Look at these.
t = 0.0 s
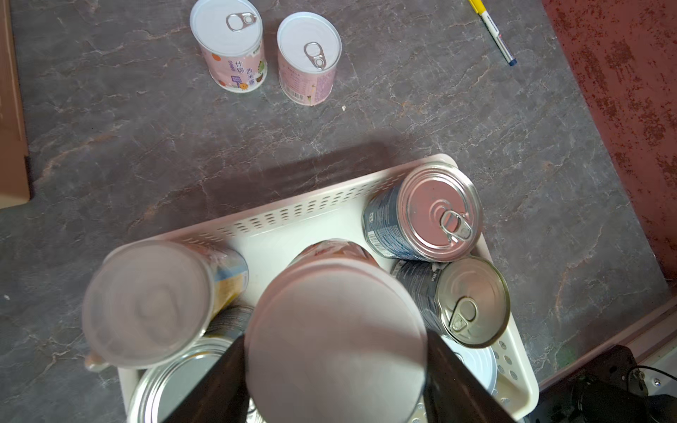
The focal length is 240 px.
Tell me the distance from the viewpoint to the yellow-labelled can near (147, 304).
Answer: approximately 134 mm
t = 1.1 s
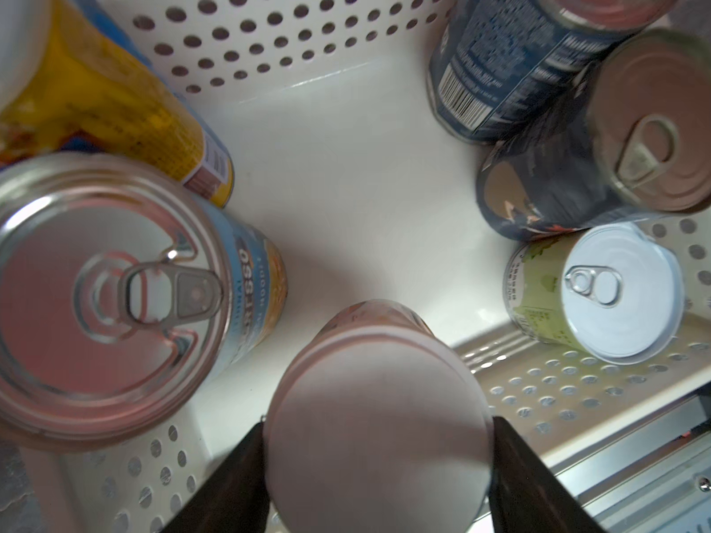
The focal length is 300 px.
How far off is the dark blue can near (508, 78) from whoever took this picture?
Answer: approximately 151 mm
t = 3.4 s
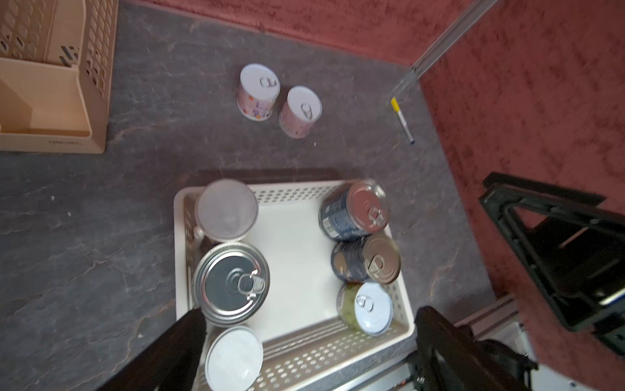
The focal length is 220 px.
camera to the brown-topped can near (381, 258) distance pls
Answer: approximately 349 mm
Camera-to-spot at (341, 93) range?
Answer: approximately 585 mm
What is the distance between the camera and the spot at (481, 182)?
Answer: approximately 663 mm
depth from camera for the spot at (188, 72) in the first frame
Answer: approximately 307 mm
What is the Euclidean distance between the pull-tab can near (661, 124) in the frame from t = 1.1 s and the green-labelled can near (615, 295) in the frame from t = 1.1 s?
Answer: approximately 86 mm
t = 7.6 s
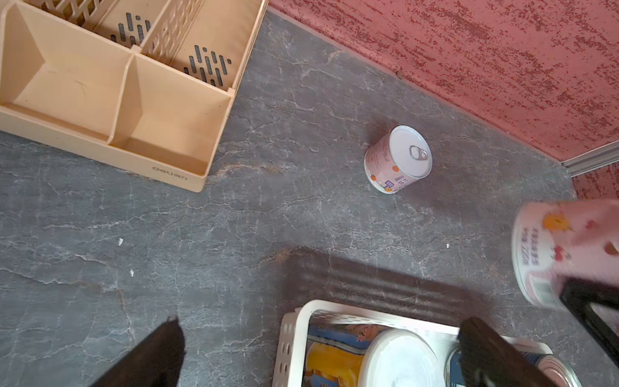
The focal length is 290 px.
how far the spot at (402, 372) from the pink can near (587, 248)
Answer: approximately 134 mm
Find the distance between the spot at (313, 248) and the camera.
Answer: approximately 353 mm
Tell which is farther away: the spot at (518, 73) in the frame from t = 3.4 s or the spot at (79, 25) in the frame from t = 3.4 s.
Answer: the spot at (518, 73) in the frame from t = 3.4 s
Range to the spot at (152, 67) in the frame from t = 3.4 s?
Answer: approximately 406 mm
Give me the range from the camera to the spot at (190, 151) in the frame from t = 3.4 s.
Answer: approximately 388 mm
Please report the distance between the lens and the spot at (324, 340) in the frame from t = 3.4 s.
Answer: approximately 377 mm
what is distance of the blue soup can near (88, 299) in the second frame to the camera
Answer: approximately 102 mm
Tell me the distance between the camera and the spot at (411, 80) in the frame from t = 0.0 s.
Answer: approximately 370 mm
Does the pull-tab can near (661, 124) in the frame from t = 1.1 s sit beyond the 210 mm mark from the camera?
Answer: no
